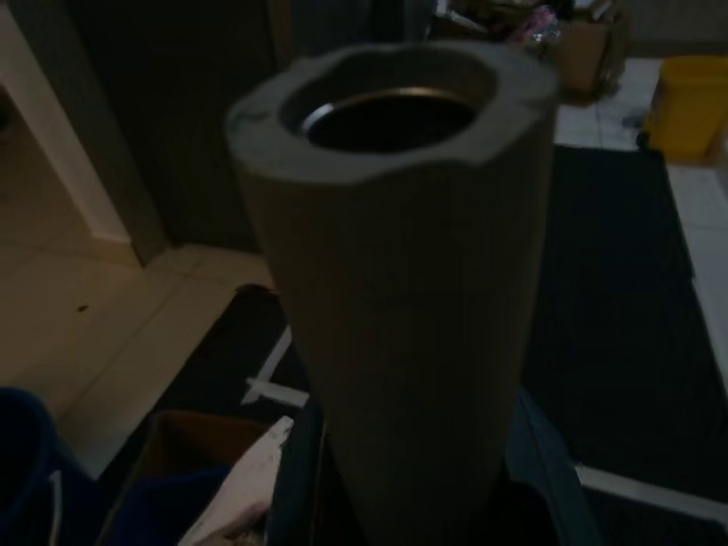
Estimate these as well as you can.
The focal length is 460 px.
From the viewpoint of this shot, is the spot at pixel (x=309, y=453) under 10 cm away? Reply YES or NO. YES
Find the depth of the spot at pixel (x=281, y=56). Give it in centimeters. approx. 94.1 cm
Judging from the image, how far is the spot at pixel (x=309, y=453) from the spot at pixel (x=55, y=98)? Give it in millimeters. approx. 1212 mm
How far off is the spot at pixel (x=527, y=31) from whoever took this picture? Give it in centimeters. approx. 160.2 cm
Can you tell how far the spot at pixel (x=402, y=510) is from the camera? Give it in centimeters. approx. 6.2 cm
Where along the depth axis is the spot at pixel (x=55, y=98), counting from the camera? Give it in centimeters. approx. 100.3 cm
